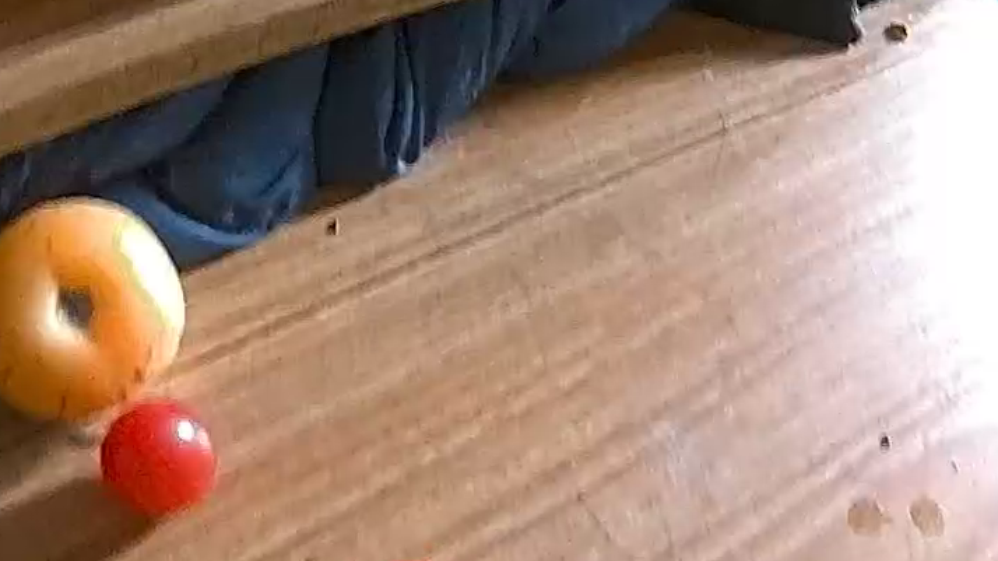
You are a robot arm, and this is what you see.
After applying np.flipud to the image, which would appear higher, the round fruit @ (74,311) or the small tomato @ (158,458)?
the small tomato
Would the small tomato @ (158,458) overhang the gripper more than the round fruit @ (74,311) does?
no
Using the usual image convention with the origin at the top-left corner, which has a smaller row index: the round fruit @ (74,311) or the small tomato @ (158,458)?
the round fruit
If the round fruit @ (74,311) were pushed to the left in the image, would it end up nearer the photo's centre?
no
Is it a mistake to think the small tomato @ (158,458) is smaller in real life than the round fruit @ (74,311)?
no
